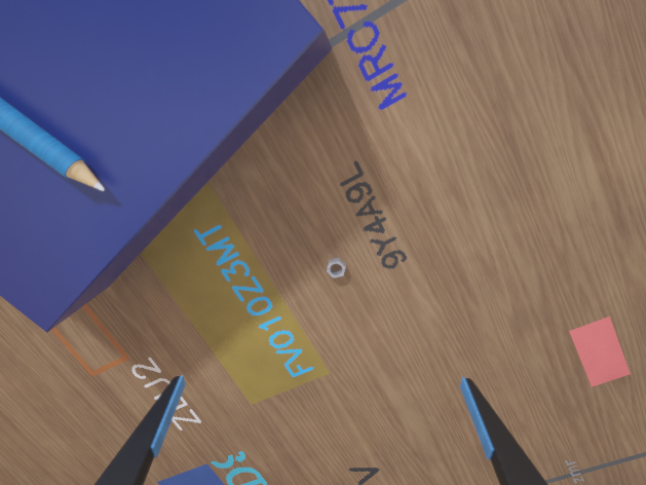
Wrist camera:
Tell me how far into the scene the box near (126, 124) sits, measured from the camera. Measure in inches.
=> 5.8 inches
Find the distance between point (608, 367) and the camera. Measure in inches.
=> 8.9 inches
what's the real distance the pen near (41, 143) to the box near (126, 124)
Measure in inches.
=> 1.2 inches
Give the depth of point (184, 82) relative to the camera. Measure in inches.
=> 5.5 inches
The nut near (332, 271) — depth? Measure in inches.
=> 8.5 inches
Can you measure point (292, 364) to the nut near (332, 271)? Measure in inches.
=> 2.8 inches
